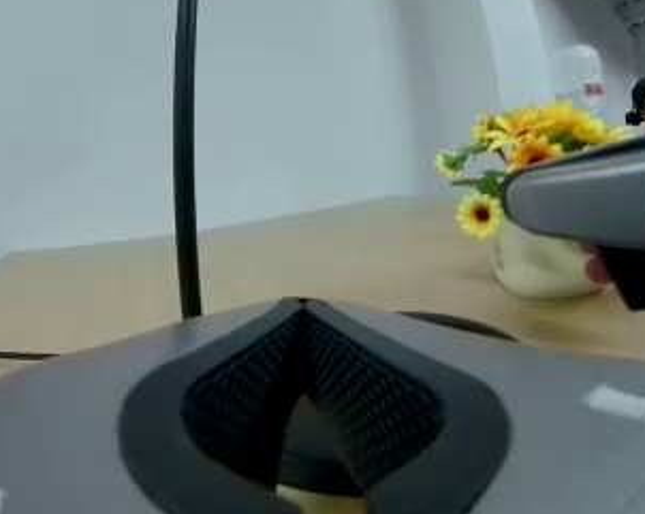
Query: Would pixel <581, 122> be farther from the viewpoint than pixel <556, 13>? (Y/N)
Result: N
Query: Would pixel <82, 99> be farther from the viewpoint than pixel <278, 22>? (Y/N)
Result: N
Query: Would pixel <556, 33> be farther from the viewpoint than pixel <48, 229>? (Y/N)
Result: Y
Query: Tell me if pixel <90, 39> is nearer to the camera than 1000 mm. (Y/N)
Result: Y
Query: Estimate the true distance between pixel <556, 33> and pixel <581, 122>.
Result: About 3010 mm
